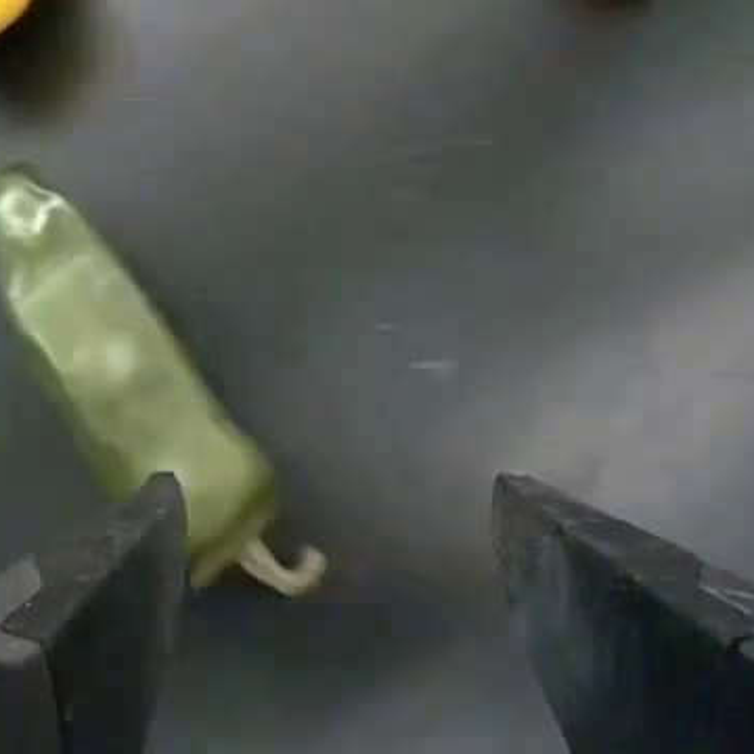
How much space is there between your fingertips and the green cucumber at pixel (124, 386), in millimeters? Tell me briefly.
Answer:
Straight-line range from the fingertips to the green cucumber at pixel (124, 386): 66 mm.
